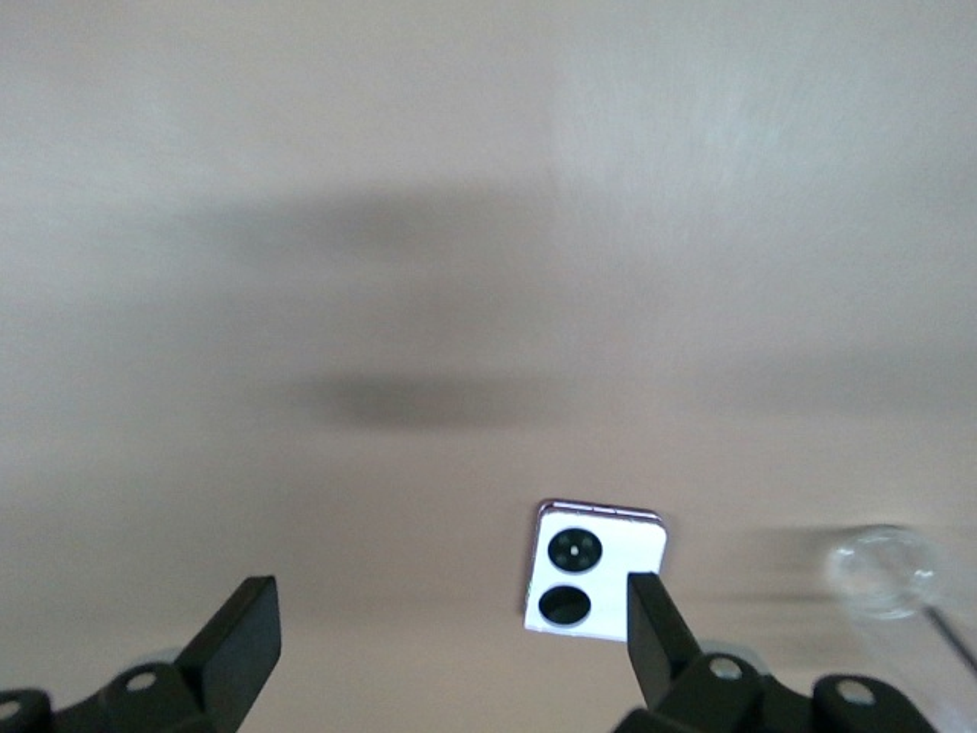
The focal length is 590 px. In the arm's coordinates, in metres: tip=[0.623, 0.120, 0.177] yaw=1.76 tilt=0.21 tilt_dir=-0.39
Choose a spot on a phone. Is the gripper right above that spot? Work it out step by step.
Phone: pixel (594, 573)
Where the gripper would land: (507, 378)
Gap right in the picture ≈ 0.054 m
Gap up in the picture ≈ -0.123 m
Picture right, in the arm's axes = (cos(yaw), sin(yaw)) = (cos(1.76), sin(1.76)) = (-0.188, 0.982)
Picture up, in the arm's axes = (-sin(yaw), cos(yaw)) = (-0.982, -0.188)
Move = gap right × picture right + gap up × picture up = 0.054 × (-0.188, 0.982) + (-0.123) × (-0.982, -0.188) = (0.111, 0.076) m
Target = tip + move = (0.623, 0.120) + (0.111, 0.076) = (0.734, 0.196) m
Length of the move = √(0.111² + 0.076²) = 0.135 m
Lined up (within 0.02 m)? 0.135 ≥ 0.02, so no
